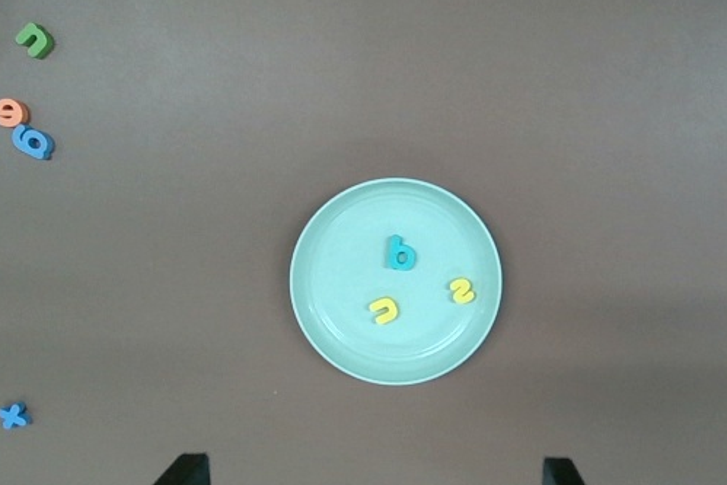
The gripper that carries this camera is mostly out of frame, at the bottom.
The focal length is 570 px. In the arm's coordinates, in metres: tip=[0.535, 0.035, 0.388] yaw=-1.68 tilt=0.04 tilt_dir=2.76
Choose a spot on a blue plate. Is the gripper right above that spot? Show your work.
Blue plate: at (391, 239)
Spot straight below the gripper: (408, 264)
Error right in the picture ≈ -0.017 m
Error up in the picture ≈ 0.023 m
Picture right, in the arm's axes = (cos(yaw), sin(yaw)) = (cos(-1.68), sin(-1.68)) = (-0.109, -0.994)
Picture up, in the arm's axes = (-sin(yaw), cos(yaw)) = (0.994, -0.109)
Move = error right × picture right + error up × picture up = -0.017 × (-0.109, -0.994) + 0.023 × (0.994, -0.109) = (0.025, 0.014) m
Goal = tip + move = (0.535, 0.035) + (0.025, 0.014) = (0.560, 0.049) m
Length of the move = √(0.025² + 0.014²) = 0.029 m
Lined up (within 0.02 m)? 0.029 ≥ 0.02, so no
